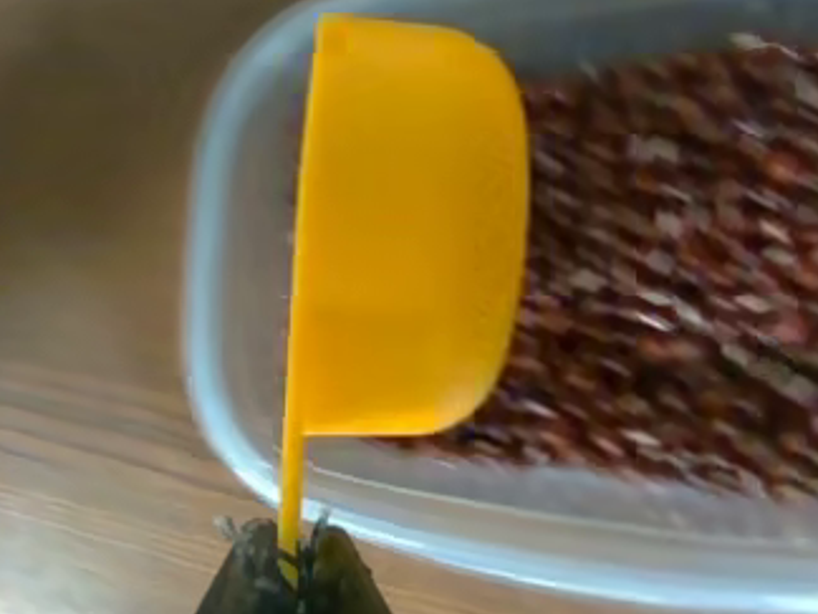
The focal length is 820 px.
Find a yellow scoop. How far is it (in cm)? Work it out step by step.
Pixel: (410, 188)
Endpoints: (294, 282), (516, 297)
Span in pixels = √((516 - 294)² + (297 - 282)²) = 223 px
True span ≈ 2.9 cm
Depth = focal length × true span / span in pixels = 820 × 2.9 / 223 = 10.7 cm
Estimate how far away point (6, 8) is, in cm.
36.6
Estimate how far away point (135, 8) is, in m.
0.323
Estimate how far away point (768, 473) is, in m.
0.160
